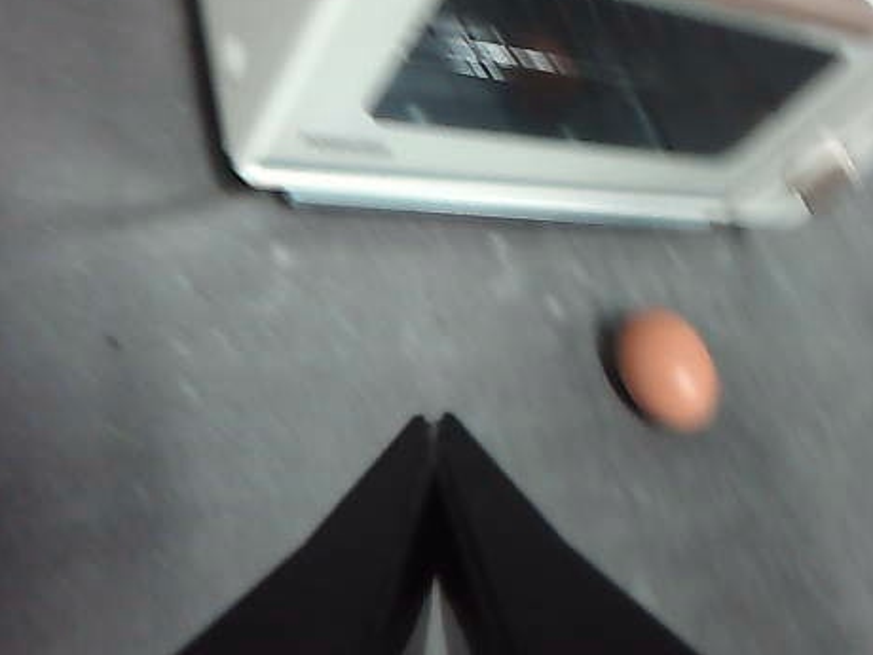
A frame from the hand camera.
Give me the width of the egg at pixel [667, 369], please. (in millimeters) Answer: Approximately 44 millimeters.
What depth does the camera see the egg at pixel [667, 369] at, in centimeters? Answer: I'd estimate 41.5 centimeters.
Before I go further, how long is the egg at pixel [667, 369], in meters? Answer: I'd guess 0.063 meters.
